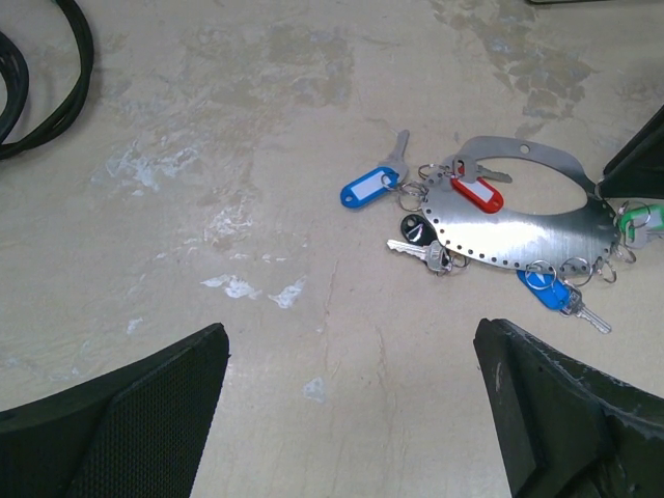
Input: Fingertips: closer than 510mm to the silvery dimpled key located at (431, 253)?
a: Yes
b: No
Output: a
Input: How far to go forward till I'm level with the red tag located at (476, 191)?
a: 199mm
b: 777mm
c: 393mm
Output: a
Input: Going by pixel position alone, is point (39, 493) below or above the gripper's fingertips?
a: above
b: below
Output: b
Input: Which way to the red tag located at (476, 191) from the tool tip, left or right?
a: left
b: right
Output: b
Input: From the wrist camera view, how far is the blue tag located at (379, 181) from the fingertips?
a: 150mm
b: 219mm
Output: b
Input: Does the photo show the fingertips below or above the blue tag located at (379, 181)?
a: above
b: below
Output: b
